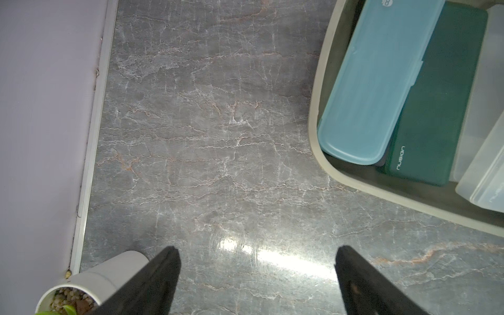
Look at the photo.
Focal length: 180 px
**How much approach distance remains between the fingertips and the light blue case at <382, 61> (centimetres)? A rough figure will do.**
15 centimetres

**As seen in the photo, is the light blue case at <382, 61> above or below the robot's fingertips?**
above

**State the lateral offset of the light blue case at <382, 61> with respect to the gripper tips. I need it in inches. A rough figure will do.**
right 5 inches

